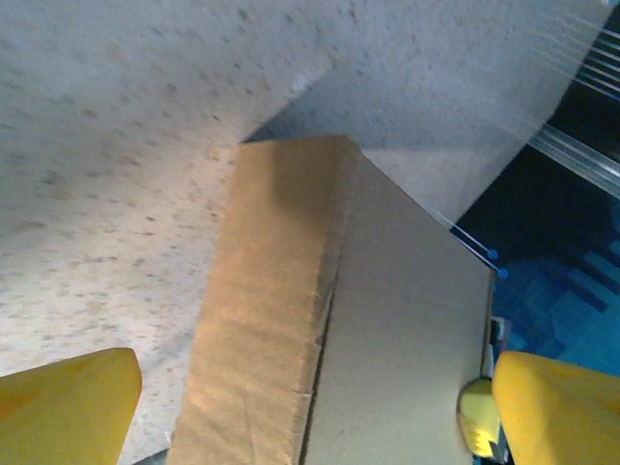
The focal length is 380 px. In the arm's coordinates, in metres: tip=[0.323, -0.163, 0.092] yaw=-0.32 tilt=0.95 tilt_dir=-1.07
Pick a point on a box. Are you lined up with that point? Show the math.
Box: at (387, 321)
Where the gripper would land, going straight down: (136, 183)
Error right in the image: about 0.041 m
Error up in the image: about -0.054 m
Image right, in the arm's axes = (cos(yaw), sin(yaw)) = (cos(-0.32), sin(-0.32)) = (0.949, -0.315)
Image up, in the arm's axes = (-sin(yaw), cos(yaw)) = (0.315, 0.949)
Move = error right * image right + error up * image up = 0.041 * (0.949, -0.315) + (-0.054) * (0.315, 0.949) = (0.022, -0.064) m
Goal = tip + move = (0.323, -0.163) + (0.022, -0.064) = (0.345, -0.227) m
Distance to move = sqrt(0.022^2 + (-0.064)^2) = 0.068 m
Lined up (within 0.02 m)? 0.068 >= 0.02, so no
